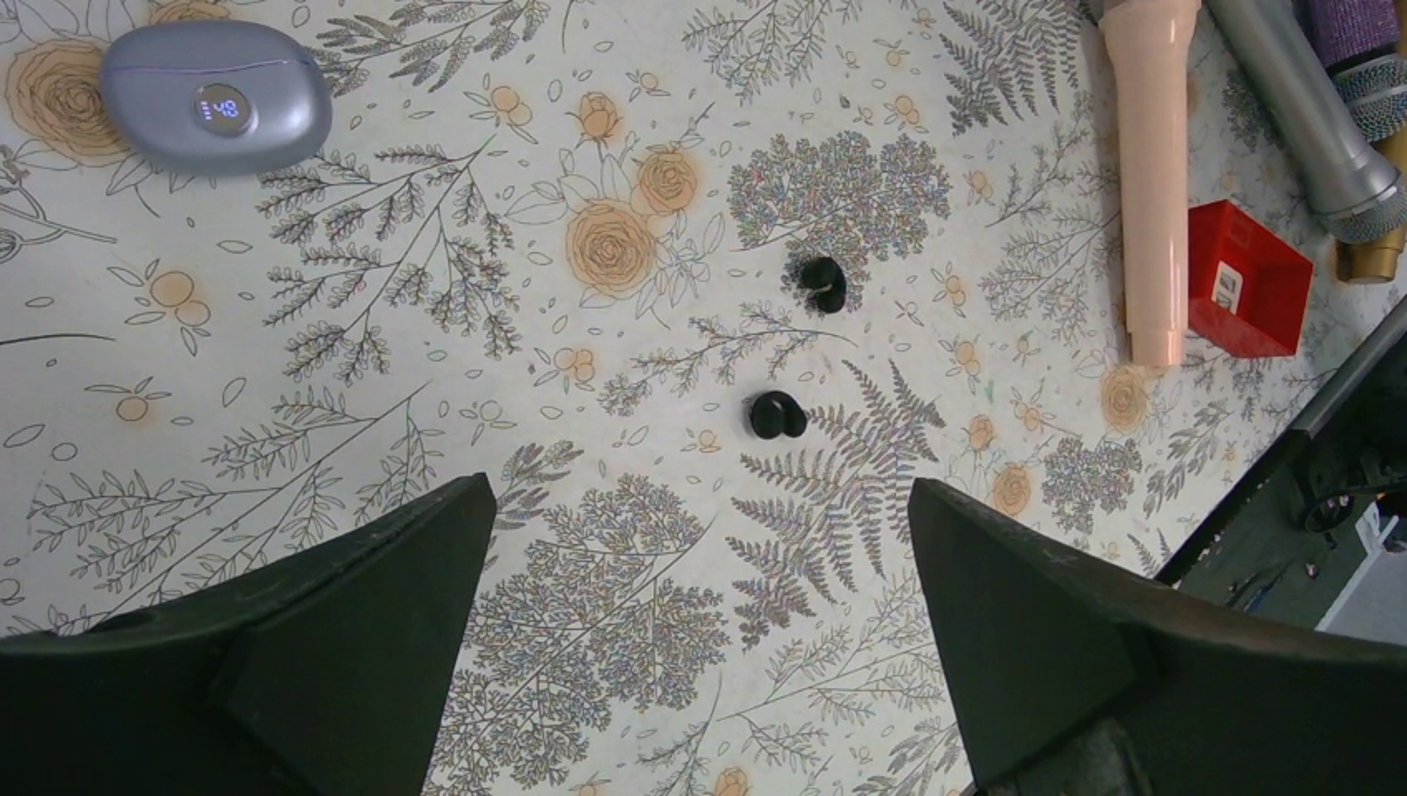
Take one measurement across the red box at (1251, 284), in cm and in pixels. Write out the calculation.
Actual size: about 8.8 cm
Edges: (1251, 218), (1251, 357)
Size in the image = 357 - 218 = 139 px
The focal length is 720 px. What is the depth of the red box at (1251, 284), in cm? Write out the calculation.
Distance = focal length * actual size / size in the image = 720 * 8.8 / 139 = 45.6 cm
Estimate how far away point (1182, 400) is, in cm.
45.4
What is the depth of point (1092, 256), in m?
0.422
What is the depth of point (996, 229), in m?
0.391
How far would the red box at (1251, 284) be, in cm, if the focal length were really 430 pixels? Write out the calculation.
Distance = focal length * actual size / size in the image = 430 * 8.8 / 139 = 27.2 cm
